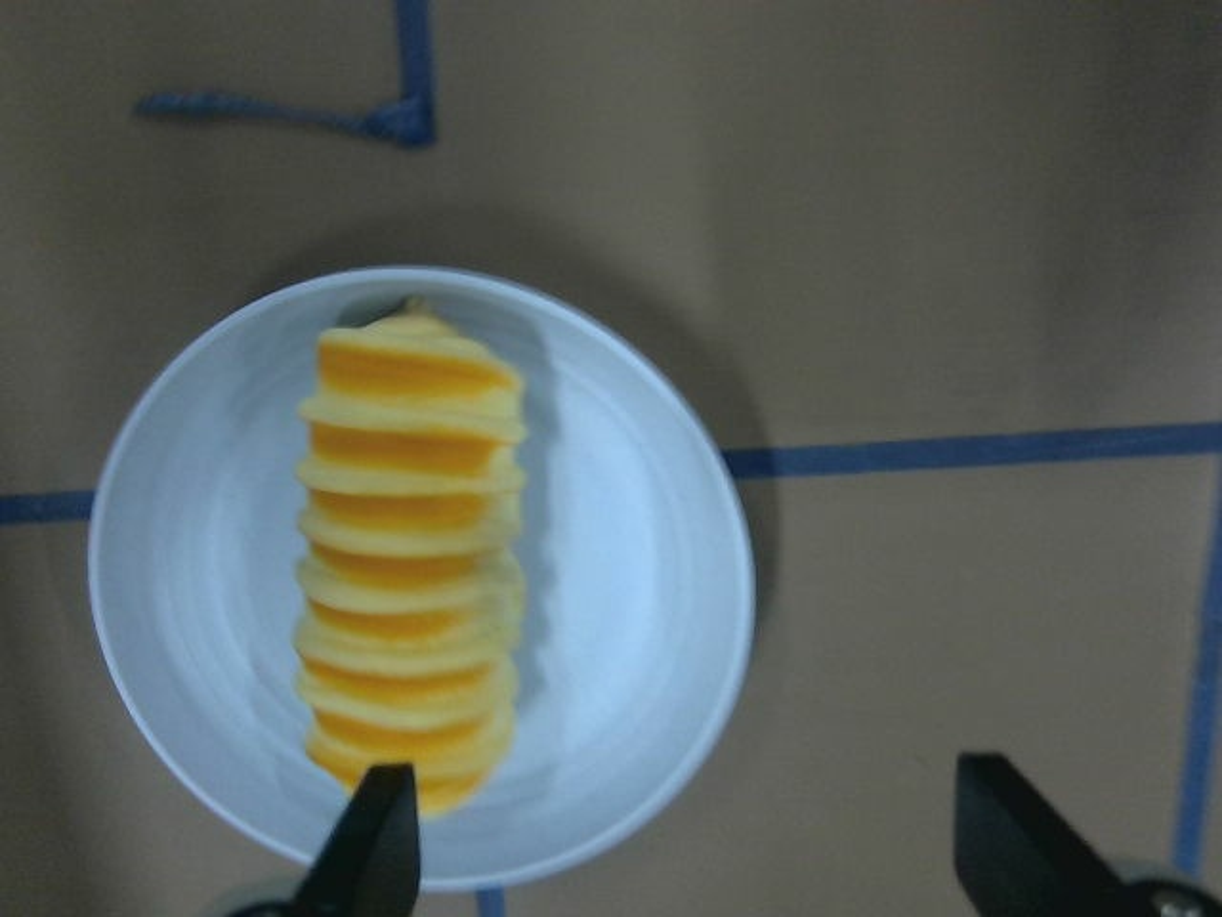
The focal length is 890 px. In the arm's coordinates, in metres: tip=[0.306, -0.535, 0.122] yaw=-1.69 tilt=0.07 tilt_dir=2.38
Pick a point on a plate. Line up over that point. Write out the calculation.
Plate: pixel (634, 549)
Where the gripper would land: (669, 572)
Gap right in the picture ≈ -0.011 m
Gap up in the picture ≈ 0.007 m
Picture right, in the arm's axes = (cos(yaw), sin(yaw)) = (cos(-1.69), sin(-1.69)) = (-0.119, -0.993)
Picture up, in the arm's axes = (-sin(yaw), cos(yaw)) = (0.993, -0.119)
Move = gap right × picture right + gap up × picture up = -0.011 × (-0.119, -0.993) + 0.007 × (0.993, -0.119) = (0.008, 0.010) m
Goal = tip + move = (0.306, -0.535) + (0.008, 0.010) = (0.314, -0.525) m
Distance to move = √(0.008² + 0.010²) = 0.013 m
Lined up already (within 0.02 m)? 0.013 < 0.02, so yes
